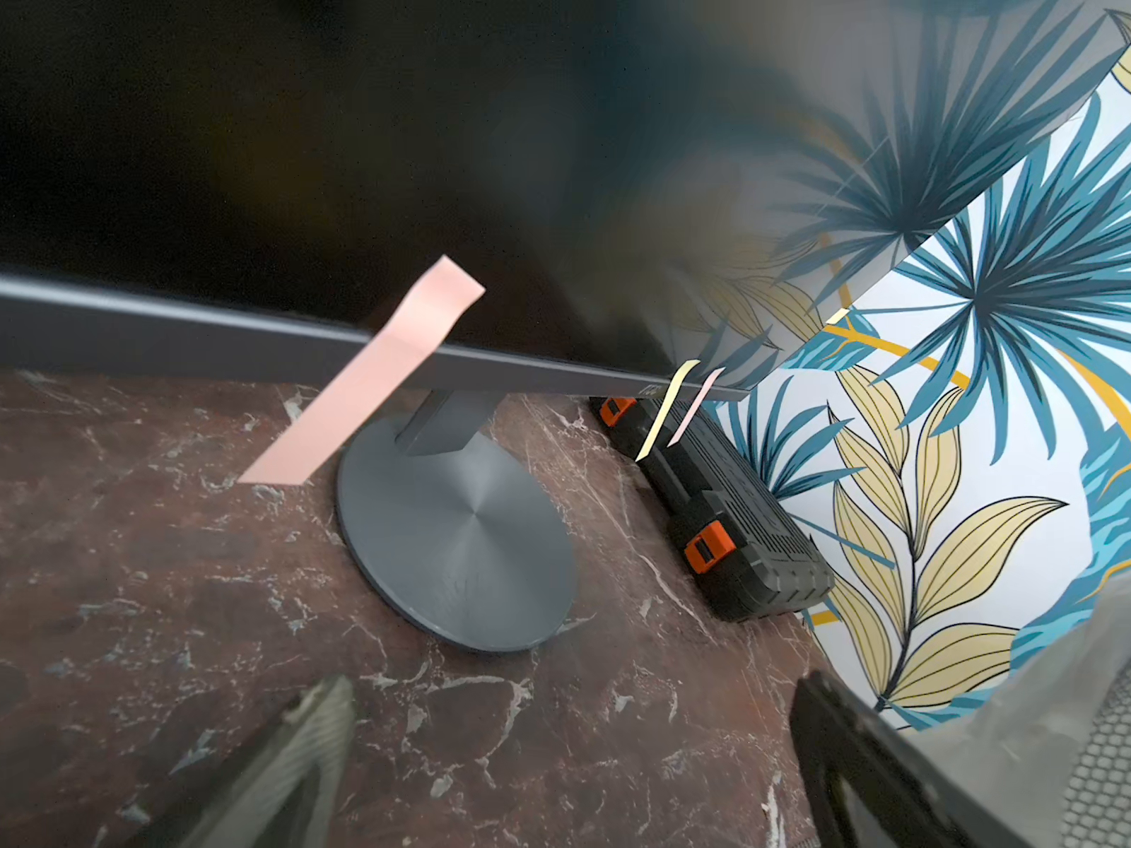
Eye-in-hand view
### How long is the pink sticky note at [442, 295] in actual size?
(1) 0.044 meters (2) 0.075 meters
2

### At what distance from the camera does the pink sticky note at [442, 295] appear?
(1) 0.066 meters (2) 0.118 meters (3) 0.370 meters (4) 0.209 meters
2

